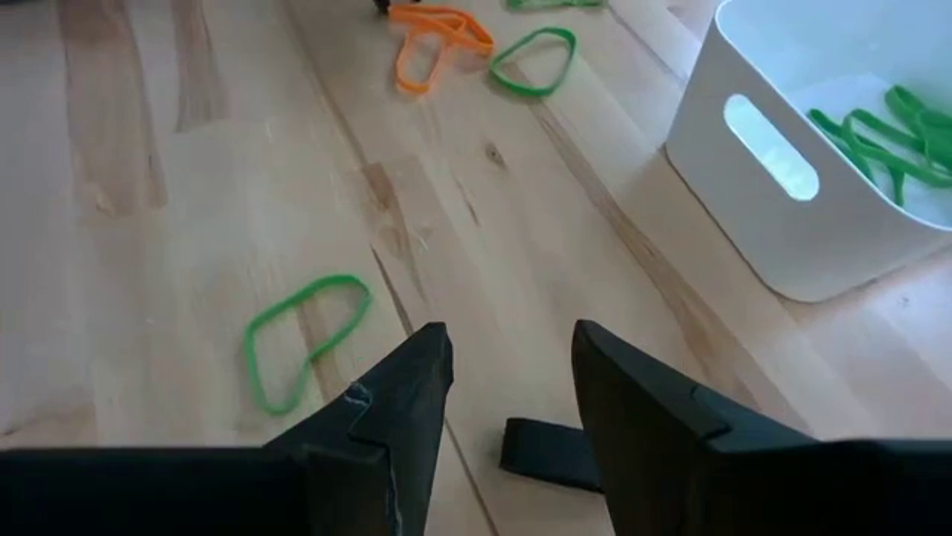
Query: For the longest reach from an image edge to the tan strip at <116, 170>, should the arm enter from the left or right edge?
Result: right
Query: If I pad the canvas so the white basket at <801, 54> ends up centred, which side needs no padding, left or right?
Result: left
